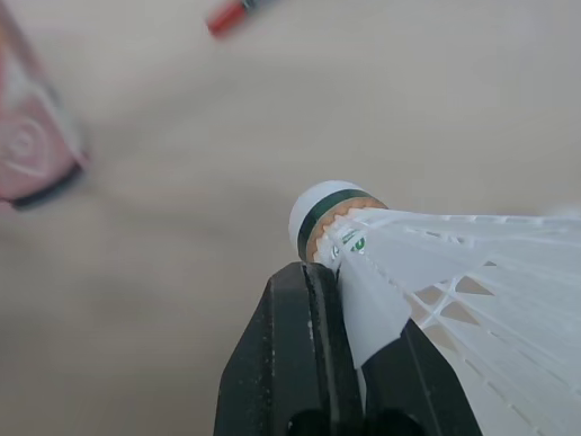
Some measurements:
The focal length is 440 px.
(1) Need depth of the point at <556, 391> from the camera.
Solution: 10.7 cm.
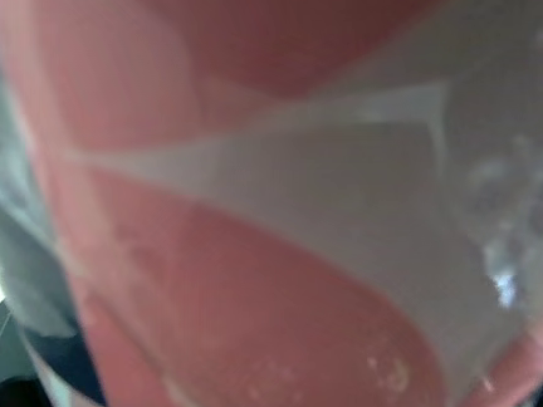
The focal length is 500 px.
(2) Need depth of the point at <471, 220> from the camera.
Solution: 5.9 cm.
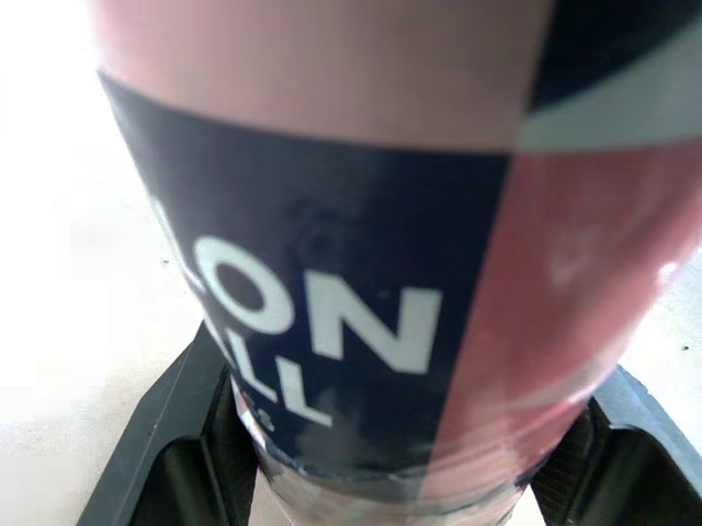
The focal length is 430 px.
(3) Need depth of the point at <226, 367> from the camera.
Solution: 6.8 cm.
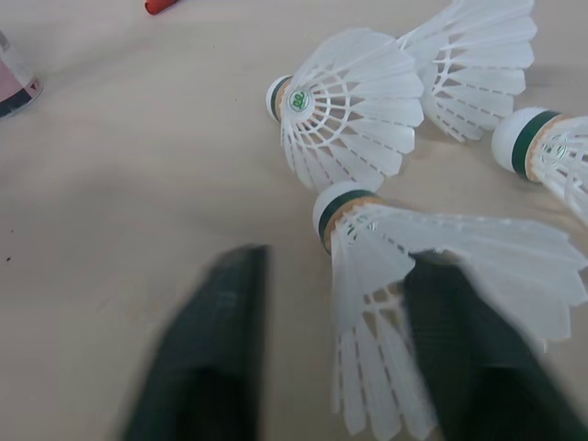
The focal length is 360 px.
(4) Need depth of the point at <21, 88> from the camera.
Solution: 27.5 cm.
